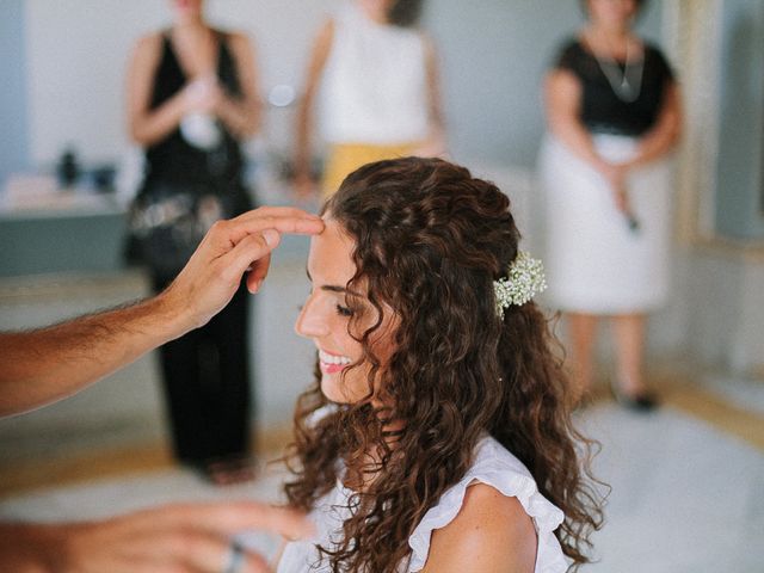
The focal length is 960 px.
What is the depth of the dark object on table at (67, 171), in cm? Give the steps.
Endpoints: (65, 149), (71, 187)
Actual size ≈ 15.1 cm
Size in the image = √((71 - 65)² + (187 - 149)²) = 38 px
Depth = focal length × actual size / size in the image = 960 × 15.1 / 38 = 381.5 cm
